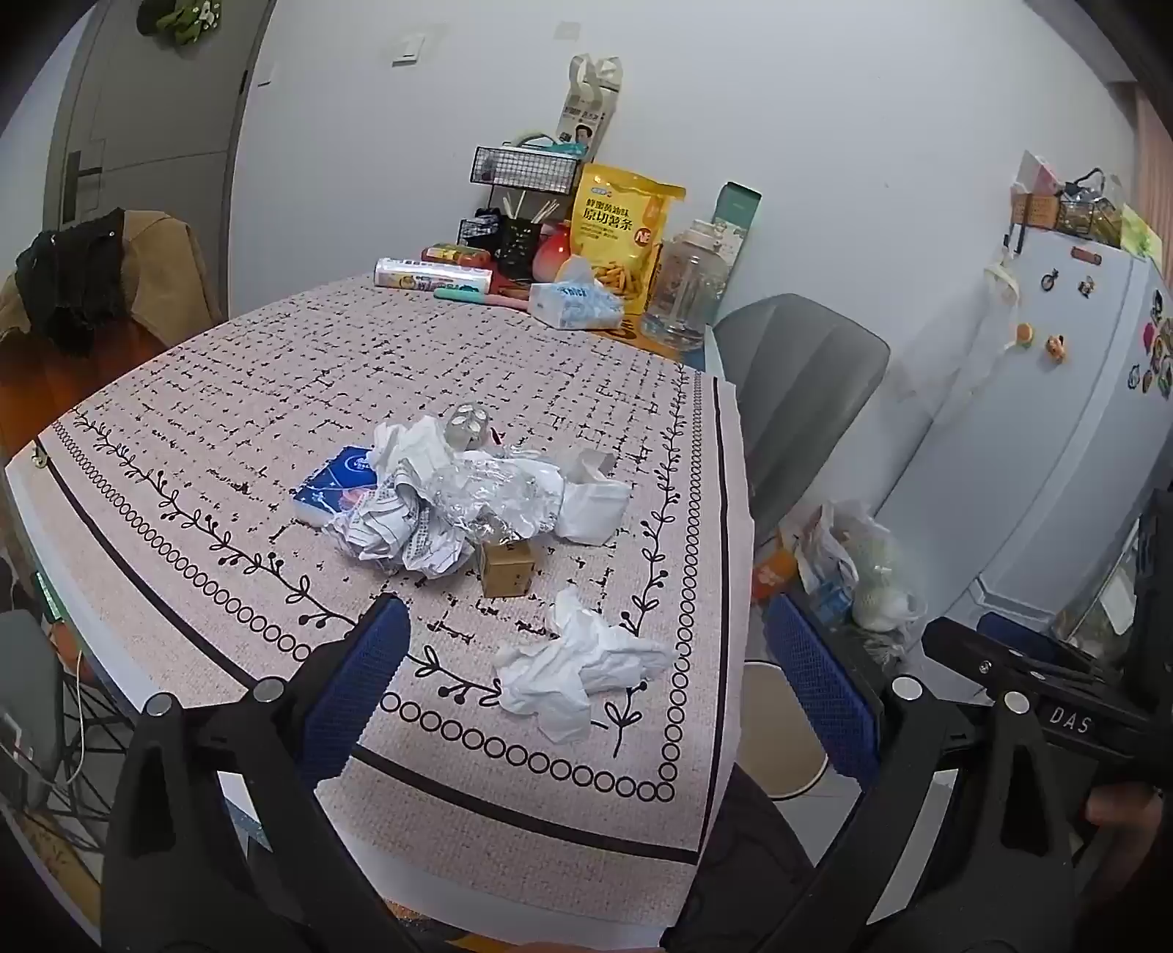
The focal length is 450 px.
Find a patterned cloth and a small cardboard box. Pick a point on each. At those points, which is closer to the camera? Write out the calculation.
Patterned cloth: at (221, 411), depth ≈ 30.9 cm
Small cardboard box: at (506, 569), depth ≈ 24.0 cm
Comparison: 24.0 < 30.9
Closer to the camera: small cardboard box
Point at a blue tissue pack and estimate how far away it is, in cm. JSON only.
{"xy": [334, 488], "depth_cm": 25.8}
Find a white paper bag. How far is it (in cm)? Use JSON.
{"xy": [596, 503], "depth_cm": 29.7}
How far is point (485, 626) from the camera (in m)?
0.235
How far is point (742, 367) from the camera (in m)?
1.038
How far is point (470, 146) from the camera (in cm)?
97.7
